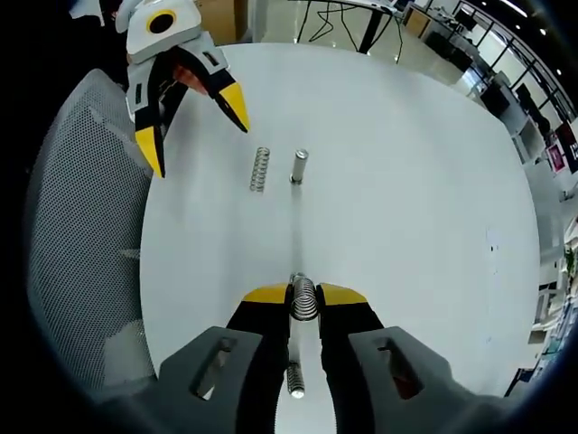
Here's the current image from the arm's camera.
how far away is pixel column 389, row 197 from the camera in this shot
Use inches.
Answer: 9.3 inches
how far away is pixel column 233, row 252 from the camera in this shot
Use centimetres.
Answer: 19.1 centimetres
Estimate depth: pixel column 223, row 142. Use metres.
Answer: 0.236 metres
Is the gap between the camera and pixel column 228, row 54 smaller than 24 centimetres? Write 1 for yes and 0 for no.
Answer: 0
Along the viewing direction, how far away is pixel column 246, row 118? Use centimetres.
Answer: 15.8 centimetres
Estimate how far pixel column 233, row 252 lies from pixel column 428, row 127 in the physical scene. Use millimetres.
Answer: 413 millimetres
